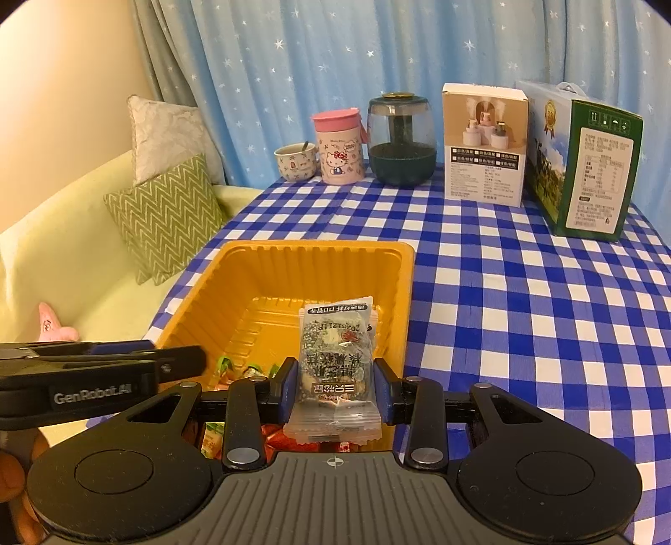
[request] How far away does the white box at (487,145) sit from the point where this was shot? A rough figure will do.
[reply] ~40 centimetres.
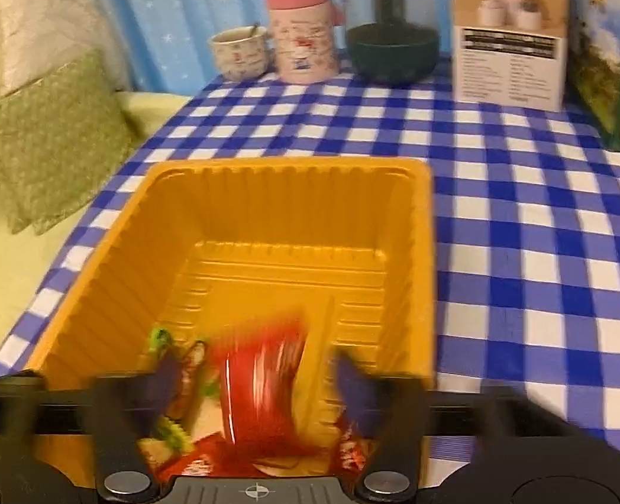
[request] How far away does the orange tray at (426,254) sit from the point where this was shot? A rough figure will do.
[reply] ~24 centimetres.
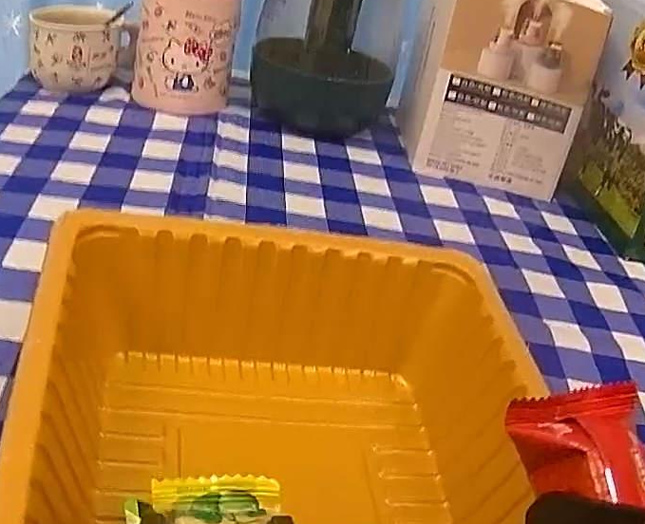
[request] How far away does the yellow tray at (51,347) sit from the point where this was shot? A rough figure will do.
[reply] ~24 centimetres.
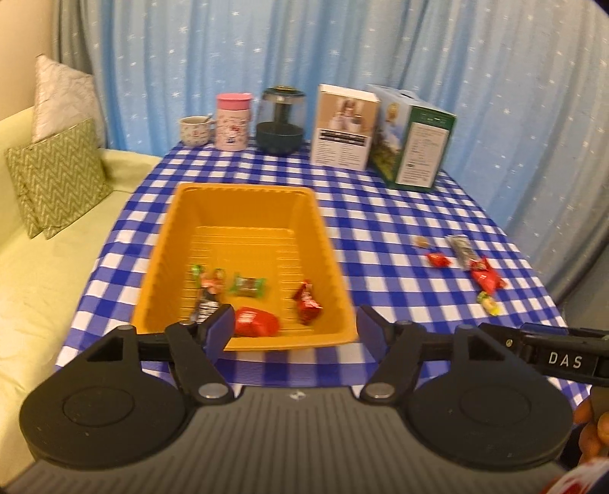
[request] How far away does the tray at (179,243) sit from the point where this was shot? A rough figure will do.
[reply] ~35 centimetres.
